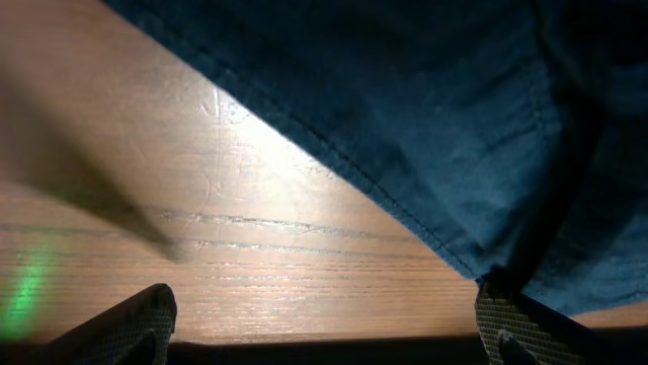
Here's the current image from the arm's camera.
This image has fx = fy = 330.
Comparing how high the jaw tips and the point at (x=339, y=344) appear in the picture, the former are higher.
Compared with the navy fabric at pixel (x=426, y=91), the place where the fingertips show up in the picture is lower.
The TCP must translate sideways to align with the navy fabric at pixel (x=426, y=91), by 0.020m right.
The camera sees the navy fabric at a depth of 0.062m.
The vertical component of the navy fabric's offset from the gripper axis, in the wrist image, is 0.060m up.
